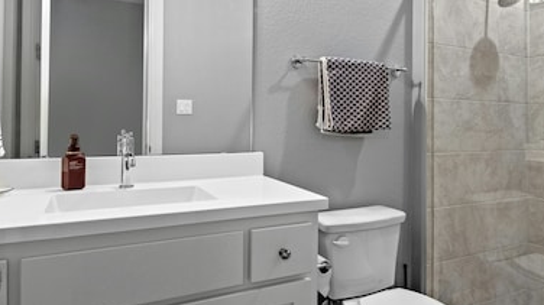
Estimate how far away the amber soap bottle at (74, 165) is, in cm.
132.3
